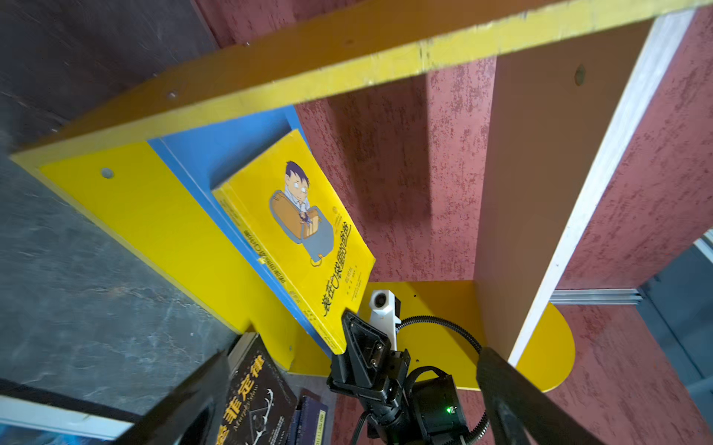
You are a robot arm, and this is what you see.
forward reach from the fingertips to the yellow cartoon-cover book at (283, 206) - 17 cm
end effector lateral offset to the yellow cartoon-cover book at (283, 206) - left 7 cm
gripper-frame vertical shift to the black book at (261, 402) - down 35 cm
the black book at (261, 402) left/right of gripper - left
